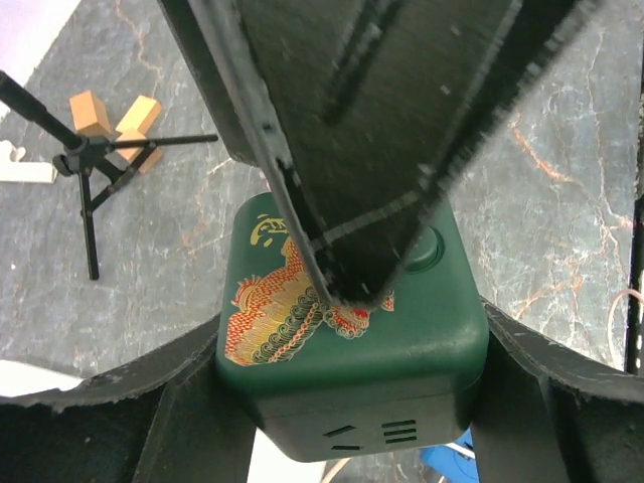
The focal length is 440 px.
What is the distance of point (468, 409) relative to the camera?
10.2 centimetres

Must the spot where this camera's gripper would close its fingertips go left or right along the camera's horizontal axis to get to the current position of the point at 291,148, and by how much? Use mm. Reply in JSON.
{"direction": "left", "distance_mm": 18}

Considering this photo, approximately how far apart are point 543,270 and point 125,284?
1.276 ft

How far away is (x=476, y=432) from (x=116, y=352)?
38.0 cm

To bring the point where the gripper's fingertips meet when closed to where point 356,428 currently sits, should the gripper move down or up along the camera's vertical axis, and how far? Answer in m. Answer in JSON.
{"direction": "down", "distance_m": 0.025}

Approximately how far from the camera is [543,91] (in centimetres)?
41.9

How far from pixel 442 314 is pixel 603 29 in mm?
505

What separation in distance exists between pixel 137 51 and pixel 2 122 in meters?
0.179

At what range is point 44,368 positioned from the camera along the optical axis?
42.5 centimetres

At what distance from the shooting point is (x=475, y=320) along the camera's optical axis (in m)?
0.085

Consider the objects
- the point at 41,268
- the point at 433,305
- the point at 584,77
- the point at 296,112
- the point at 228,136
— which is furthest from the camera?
the point at 41,268

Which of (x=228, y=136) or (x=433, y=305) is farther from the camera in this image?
(x=228, y=136)

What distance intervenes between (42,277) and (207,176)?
0.190 metres

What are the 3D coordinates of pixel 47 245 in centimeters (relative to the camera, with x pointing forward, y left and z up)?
(47.8, 28.0, -0.4)

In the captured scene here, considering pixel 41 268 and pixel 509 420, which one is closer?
pixel 509 420

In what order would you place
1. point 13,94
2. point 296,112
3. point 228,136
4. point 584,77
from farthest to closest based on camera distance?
point 584,77 → point 13,94 → point 228,136 → point 296,112

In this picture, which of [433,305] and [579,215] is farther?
[579,215]

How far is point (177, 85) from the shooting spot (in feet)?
1.727

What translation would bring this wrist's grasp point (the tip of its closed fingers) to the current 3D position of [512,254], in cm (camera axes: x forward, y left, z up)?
(21.8, -15.3, 0.8)

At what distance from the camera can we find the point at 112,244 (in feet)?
1.515

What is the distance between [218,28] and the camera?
0.150 ft

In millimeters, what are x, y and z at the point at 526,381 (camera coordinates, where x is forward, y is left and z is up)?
(78, -39, -27)

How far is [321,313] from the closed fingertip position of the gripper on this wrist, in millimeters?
61

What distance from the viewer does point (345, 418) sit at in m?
0.097

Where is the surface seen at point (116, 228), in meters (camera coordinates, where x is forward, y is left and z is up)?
(0.467, 0.208, 0.013)

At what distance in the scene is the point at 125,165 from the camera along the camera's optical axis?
18.58 inches

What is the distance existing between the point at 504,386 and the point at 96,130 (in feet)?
1.729
